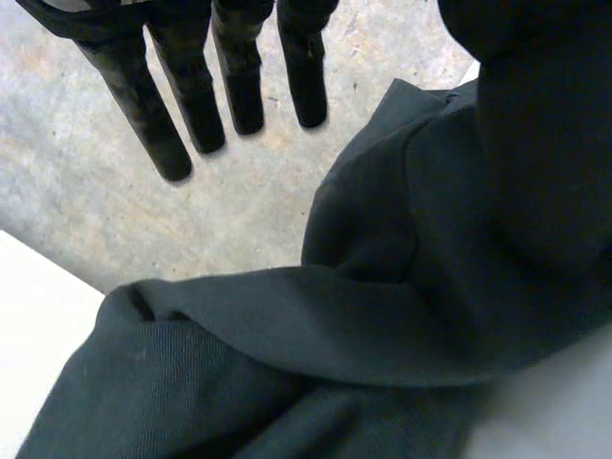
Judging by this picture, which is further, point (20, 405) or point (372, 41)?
point (372, 41)

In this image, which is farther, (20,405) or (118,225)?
(118,225)

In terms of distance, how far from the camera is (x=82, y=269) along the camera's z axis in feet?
1.396

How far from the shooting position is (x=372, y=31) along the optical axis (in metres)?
0.431

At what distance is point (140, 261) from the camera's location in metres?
0.430

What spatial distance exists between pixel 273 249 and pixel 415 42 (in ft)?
0.961

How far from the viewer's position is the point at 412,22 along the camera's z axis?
43.4 centimetres

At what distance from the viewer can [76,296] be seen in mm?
404

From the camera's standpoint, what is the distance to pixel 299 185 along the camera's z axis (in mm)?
437

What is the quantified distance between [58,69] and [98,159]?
10.5 cm

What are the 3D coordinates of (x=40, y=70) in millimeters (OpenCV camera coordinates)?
(-291, -178, 407)

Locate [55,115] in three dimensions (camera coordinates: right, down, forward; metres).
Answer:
(-0.278, -0.130, 0.411)

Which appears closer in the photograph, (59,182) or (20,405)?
(20,405)

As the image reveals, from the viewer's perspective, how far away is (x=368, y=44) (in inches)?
17.01

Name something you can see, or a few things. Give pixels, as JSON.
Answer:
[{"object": "black garment", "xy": [286, 335]}]

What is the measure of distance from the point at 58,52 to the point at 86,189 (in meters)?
0.152

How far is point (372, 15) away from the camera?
1.411 ft

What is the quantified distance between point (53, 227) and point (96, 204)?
55 mm
